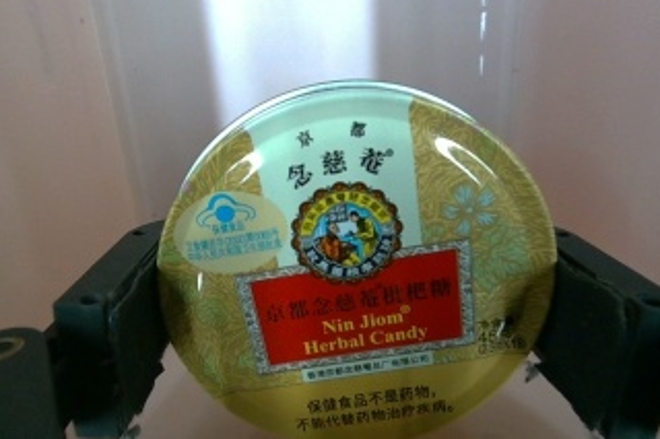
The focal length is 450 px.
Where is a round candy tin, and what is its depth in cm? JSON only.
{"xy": [355, 256], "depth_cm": 6.9}
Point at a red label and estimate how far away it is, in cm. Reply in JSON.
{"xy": [326, 318], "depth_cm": 7.2}
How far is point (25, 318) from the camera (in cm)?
18.3
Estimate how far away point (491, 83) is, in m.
0.158
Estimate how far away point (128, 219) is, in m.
0.169
